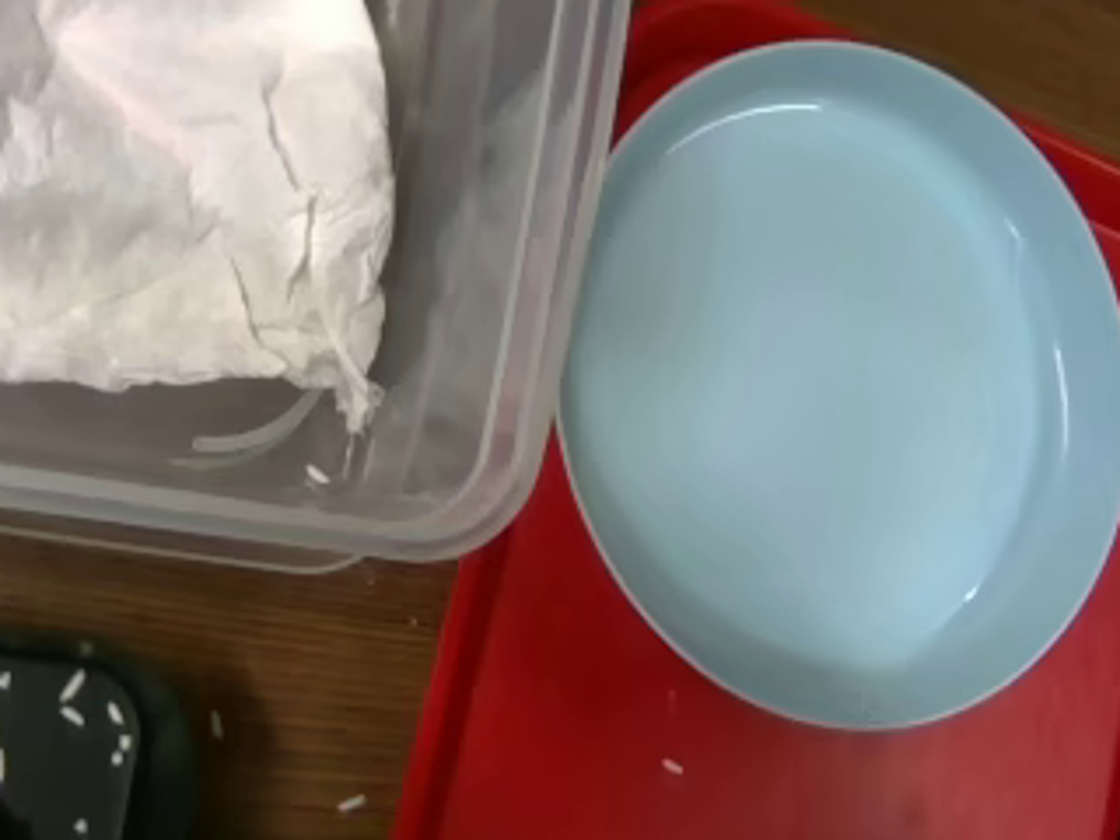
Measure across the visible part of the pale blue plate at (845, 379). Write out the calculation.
Physical size ≈ 18.3 cm
Opposite edges: (792, 715), (914, 65)
Apparent size = sqrt((914 - 792)^2 + (715 - 65)^2) = 661 px
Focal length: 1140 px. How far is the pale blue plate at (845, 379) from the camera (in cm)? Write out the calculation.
Depth = focal length * physical size / apparent size = 1140 * 18.3 / 661 = 31.6 cm
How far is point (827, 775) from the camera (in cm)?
31.0
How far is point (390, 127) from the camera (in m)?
0.276
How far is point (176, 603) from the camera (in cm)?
25.6
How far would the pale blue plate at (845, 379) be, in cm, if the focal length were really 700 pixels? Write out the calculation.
Depth = focal length * physical size / apparent size = 700 * 18.3 / 661 = 19.4 cm
